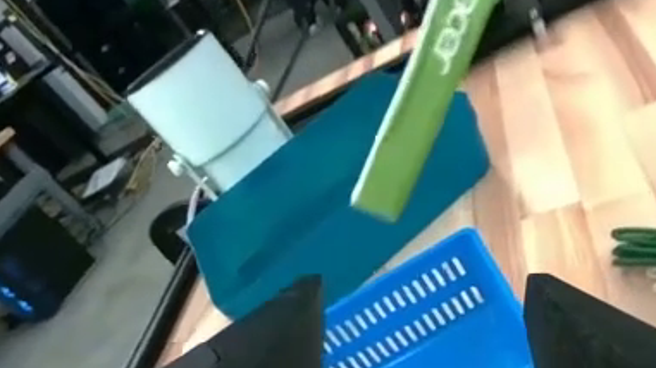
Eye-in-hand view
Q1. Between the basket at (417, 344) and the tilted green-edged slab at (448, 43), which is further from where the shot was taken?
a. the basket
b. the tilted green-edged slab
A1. a. the basket

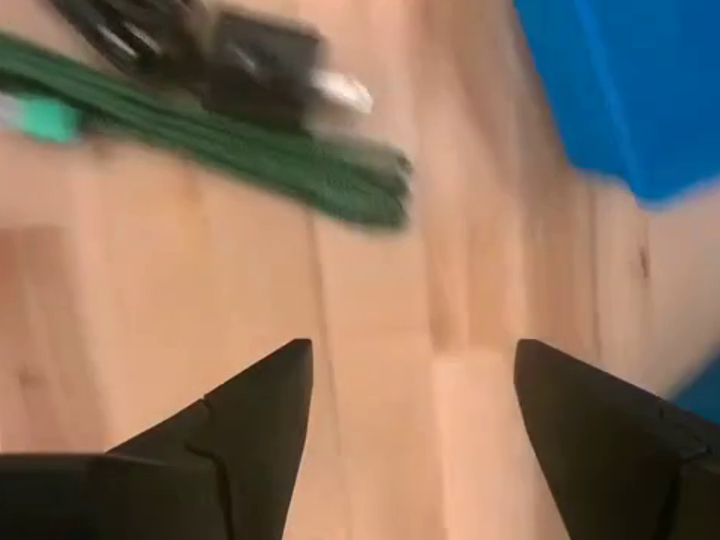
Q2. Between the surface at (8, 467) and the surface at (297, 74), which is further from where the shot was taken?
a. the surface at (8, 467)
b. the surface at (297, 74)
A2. b. the surface at (297, 74)

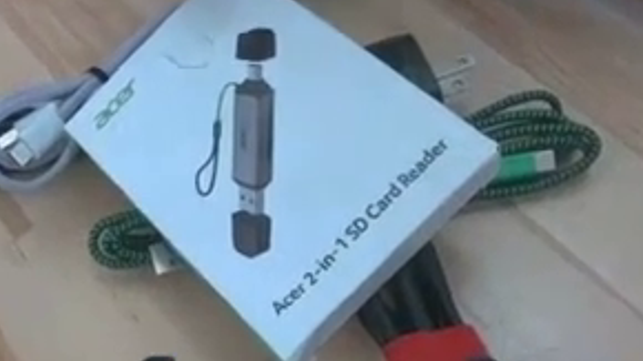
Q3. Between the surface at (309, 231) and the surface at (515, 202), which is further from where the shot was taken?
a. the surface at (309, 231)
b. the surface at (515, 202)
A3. b. the surface at (515, 202)

